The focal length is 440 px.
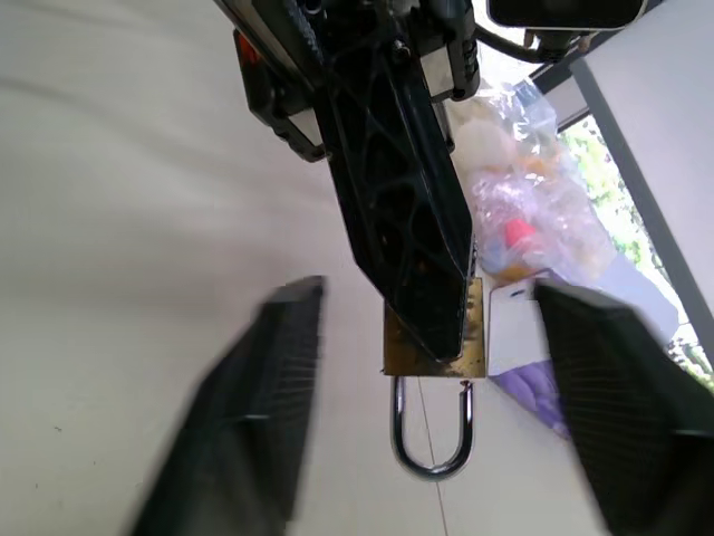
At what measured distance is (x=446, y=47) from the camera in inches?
4.77

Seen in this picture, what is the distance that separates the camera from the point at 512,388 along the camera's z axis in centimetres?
37.3

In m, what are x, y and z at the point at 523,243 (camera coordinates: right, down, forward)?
(0.170, -0.023, 0.431)

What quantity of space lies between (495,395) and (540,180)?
23.7 centimetres

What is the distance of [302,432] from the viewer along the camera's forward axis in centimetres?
8.0

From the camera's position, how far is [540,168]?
0.485 metres

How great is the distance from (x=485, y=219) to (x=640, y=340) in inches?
15.85

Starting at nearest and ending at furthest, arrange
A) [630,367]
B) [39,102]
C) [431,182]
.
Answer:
1. [630,367]
2. [431,182]
3. [39,102]

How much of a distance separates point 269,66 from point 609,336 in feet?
0.319

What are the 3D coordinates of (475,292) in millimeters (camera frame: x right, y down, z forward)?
(29, 6, 101)

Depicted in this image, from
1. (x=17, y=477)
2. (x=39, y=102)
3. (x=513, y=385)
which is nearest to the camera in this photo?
(x=17, y=477)

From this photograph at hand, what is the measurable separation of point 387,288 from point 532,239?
378 mm

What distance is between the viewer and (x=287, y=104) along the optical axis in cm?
11.9

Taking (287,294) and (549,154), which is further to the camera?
(549,154)

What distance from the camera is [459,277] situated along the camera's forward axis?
0.093m

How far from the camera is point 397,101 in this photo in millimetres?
95

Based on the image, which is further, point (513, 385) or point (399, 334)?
point (513, 385)

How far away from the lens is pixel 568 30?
0.154 m

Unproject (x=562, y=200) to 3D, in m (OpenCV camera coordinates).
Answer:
(0.224, -0.071, 0.462)

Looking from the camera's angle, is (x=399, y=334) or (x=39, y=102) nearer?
(x=399, y=334)

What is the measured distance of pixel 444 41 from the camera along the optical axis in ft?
0.392

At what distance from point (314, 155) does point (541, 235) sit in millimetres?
360

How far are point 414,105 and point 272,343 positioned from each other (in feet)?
0.198
